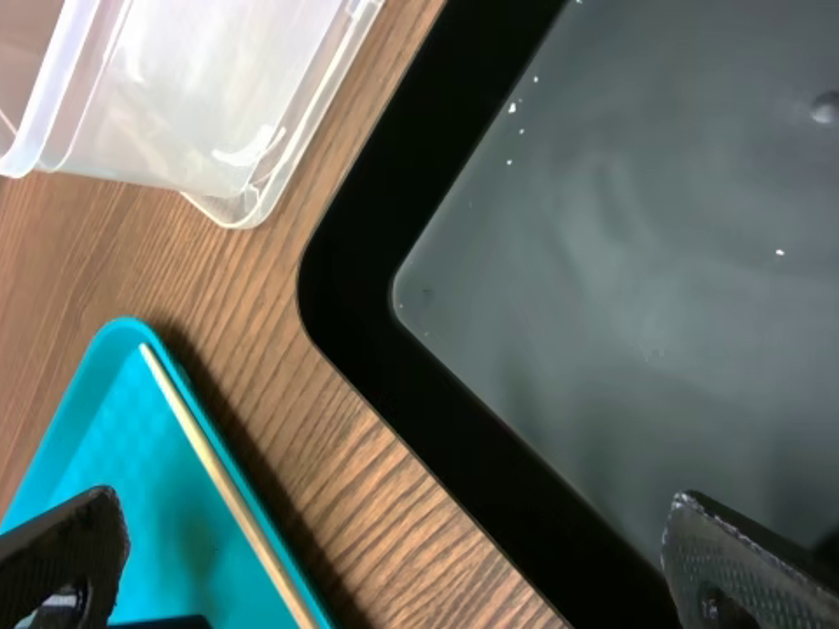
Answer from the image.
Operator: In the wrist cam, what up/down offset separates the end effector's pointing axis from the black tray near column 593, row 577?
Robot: down: 6.0 centimeters
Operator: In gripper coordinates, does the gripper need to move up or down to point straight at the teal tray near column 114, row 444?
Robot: down
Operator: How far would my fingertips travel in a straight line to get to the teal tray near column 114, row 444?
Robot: 28.2 centimeters
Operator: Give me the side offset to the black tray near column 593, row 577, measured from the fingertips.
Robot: right: 5.5 centimeters
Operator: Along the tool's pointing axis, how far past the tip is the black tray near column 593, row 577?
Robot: 3.9 centimeters
